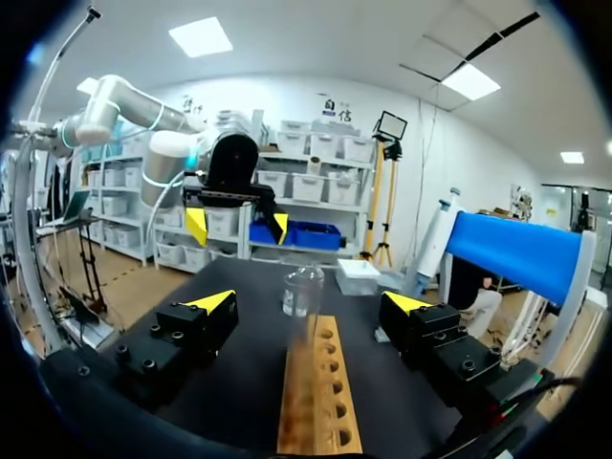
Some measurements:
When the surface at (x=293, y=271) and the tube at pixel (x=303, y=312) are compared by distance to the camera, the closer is the tube at pixel (x=303, y=312).
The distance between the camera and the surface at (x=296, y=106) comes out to 220cm.
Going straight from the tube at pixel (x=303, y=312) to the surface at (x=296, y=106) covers 256cm.
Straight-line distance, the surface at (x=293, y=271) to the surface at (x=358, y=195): 164cm.
